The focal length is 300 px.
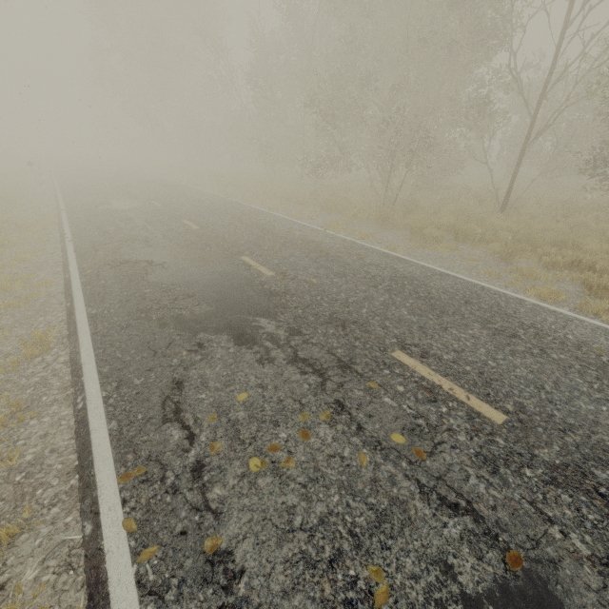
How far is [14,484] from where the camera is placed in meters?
3.05

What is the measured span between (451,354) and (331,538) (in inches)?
116

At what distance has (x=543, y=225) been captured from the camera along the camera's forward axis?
411 inches

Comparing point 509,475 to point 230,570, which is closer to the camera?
point 230,570

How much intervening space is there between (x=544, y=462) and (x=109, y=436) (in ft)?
14.6

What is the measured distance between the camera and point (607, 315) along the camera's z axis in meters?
5.52

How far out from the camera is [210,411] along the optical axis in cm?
356

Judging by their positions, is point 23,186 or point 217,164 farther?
point 217,164

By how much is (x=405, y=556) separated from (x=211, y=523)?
5.12 ft

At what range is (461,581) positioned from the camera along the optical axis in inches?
84.9

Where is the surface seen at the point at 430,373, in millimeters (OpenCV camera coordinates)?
(1655, 906, 3998)

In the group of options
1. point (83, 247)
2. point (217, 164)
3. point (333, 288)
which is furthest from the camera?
point (217, 164)

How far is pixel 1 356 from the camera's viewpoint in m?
4.86

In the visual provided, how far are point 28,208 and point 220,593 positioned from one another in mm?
19236

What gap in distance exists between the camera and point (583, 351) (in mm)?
4469

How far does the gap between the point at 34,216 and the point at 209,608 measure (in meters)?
17.2

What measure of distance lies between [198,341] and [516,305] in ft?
18.9

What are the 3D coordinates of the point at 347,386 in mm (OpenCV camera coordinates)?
(543, 1032, 3816)

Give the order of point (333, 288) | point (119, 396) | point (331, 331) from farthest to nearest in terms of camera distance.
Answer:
point (333, 288) → point (331, 331) → point (119, 396)

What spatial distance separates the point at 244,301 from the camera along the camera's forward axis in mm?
5828

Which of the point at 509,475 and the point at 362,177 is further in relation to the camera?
the point at 362,177

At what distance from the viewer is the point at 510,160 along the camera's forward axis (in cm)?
2095
